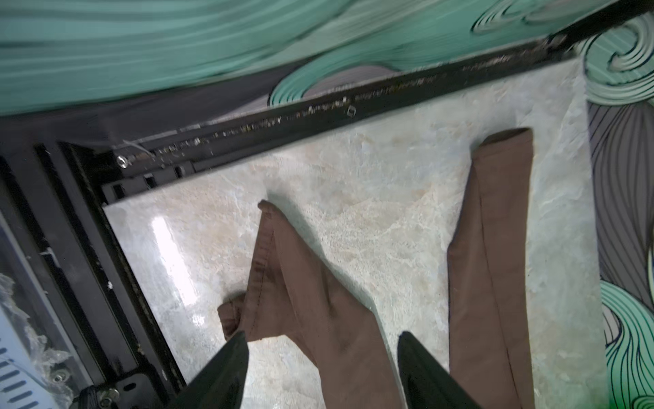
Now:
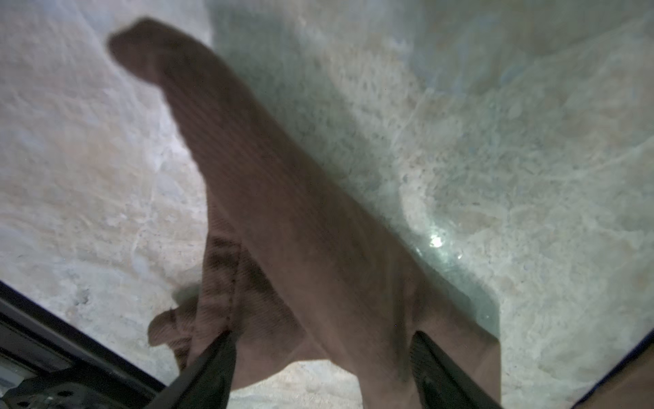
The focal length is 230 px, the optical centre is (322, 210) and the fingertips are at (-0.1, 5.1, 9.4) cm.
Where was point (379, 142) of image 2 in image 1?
[313, 227]
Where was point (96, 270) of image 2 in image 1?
[194, 284]
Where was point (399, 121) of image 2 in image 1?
[318, 221]
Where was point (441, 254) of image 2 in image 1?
[341, 271]
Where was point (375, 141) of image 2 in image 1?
[311, 227]
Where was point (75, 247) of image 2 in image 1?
[191, 271]
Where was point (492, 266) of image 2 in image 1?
[362, 277]
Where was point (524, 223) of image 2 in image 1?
[367, 256]
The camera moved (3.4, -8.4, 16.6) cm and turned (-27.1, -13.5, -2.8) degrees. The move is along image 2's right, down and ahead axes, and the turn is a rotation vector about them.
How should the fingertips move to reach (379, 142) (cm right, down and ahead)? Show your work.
Match in image 1: (313, 227)
Lens distortion: small, but non-square pixels can throw off triangulation
Depth ≈ 8.6 cm
Right of the camera = (x − centre x) × depth ÷ focal length = (379 − 322) × 8.6 ÷ 230 = 2.1 cm
Down from the camera = (y − centre y) × depth ÷ focal length = (142 − 210) × 8.6 ÷ 230 = -2.5 cm
Offset = (right, down, depth) − fingertips = (2.1, -2.5, 8.6) − (-0.1, 5.1, 9.4) = (2.2, -7.6, -0.8) cm
Would closing now pinch that exact spot? no
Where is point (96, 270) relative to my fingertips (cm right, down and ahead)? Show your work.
Match in image 1: (194, 284)
Lens distortion: small
With the camera's turn undone = (194, 284) rotated by (27.1, 13.5, 2.8) degrees = (260, 166)
Shift in x = 260 − 96 = 164 px
Pixels from centre = 260 − 322 = -62 px
Depth = (focal length × move right − pixels from centre × move ahead) ÷ shift = (230 × 3.4 − (-62) × 16.6) ÷ 164 = (782 − (-1029.2)) ÷ 164 = 1811.2 ÷ 164 = 11.0 cm
Right of the camera ≈ -10.8 cm
Down from the camera ≈ 2.7 cm
Offset = (right, down, depth) − fingertips = (-10.8, 2.7, 11.0) − (-0.1, 5.1, 9.4) = (-10.7, -2.4, 1.6) cm
Would closing now pinch that exact spot? no
